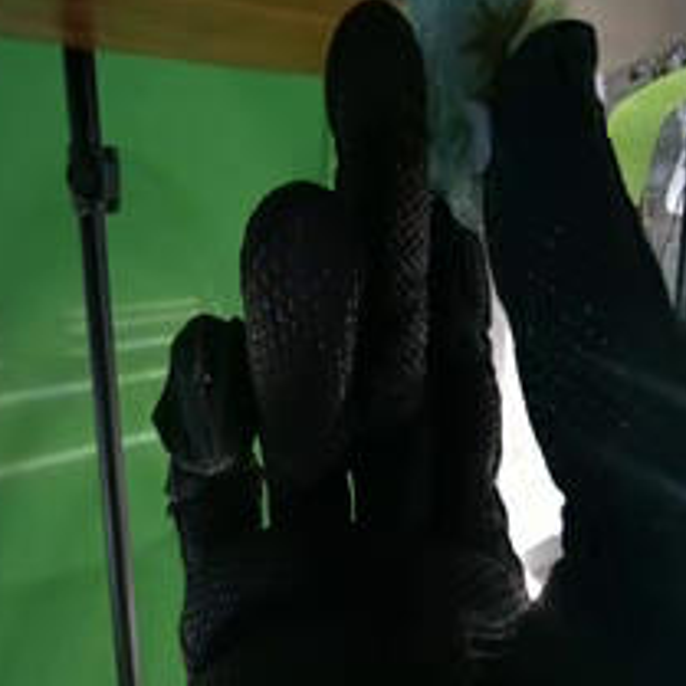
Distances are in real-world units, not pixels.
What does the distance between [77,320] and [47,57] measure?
377 mm

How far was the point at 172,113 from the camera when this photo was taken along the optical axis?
1031mm

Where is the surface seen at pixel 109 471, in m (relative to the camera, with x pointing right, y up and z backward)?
(-0.208, -0.064, -0.332)

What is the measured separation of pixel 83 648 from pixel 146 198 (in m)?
0.754

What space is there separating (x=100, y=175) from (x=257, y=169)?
0.877m

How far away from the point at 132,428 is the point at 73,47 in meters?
0.889

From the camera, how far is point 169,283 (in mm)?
1067

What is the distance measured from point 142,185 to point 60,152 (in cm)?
19.3

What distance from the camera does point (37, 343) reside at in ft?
3.205

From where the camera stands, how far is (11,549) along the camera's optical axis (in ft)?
3.236

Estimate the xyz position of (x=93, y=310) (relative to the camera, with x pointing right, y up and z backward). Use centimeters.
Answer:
(-21.1, 1.6, -31.4)

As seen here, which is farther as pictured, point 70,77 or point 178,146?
point 178,146

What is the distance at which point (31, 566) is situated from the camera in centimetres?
100.8

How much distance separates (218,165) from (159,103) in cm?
17.4

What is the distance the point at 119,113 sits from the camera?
0.984m

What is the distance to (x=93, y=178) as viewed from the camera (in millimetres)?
303

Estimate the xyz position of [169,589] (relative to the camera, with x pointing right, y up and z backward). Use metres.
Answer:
(-0.526, -0.419, -1.121)

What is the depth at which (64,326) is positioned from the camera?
999 mm

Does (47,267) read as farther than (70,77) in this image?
Yes

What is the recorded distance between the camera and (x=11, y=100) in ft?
3.006

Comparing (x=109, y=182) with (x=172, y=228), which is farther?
(x=172, y=228)
